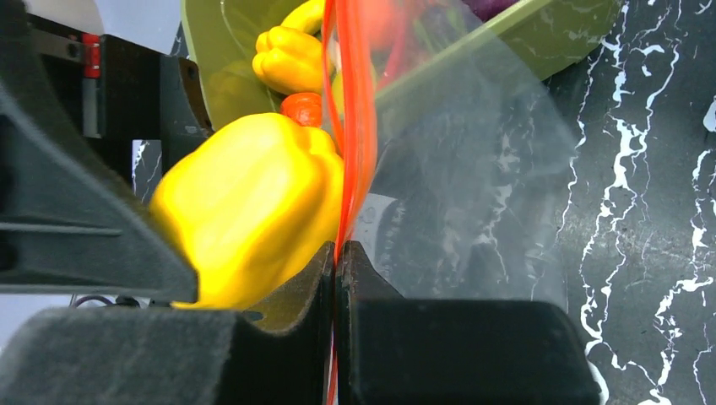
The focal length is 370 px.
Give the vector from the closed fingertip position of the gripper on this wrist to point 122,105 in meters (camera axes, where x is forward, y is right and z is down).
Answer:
(0.035, -0.112, -0.068)

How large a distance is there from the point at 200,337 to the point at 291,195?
0.098 metres

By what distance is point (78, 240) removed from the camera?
0.133 metres

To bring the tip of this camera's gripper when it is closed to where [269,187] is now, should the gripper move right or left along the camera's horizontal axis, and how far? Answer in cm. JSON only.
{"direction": "left", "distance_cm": 2.3}

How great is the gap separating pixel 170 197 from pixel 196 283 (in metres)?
0.035

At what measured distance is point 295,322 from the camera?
0.065 metres

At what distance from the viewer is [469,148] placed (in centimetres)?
37.2

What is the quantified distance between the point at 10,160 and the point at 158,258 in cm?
6.1

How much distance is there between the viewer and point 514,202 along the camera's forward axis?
357mm

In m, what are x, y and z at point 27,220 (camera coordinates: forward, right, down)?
(0.128, -0.117, 0.005)

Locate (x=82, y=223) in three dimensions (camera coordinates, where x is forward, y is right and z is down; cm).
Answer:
(13.0, -9.9, 0.6)

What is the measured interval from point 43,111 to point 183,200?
5.2 cm

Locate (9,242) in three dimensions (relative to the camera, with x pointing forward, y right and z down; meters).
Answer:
(0.132, -0.127, 0.013)

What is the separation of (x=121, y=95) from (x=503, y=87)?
0.957 feet

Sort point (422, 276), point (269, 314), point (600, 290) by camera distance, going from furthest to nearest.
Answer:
point (422, 276) → point (600, 290) → point (269, 314)

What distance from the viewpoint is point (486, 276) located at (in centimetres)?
35.5

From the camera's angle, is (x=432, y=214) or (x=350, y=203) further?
(x=432, y=214)

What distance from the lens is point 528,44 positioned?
265 millimetres

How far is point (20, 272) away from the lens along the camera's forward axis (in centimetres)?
13.2

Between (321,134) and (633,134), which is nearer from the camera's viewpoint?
(321,134)

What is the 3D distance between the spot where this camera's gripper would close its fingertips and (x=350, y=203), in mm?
23

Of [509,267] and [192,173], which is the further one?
[509,267]

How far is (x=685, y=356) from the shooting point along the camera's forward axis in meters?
0.283

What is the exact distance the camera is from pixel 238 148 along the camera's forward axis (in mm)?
135

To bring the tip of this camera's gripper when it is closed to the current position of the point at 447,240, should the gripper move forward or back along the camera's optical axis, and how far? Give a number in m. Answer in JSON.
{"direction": "forward", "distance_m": 0.225}

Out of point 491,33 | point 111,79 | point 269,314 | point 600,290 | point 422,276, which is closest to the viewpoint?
point 269,314

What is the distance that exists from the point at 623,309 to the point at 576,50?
0.734 ft
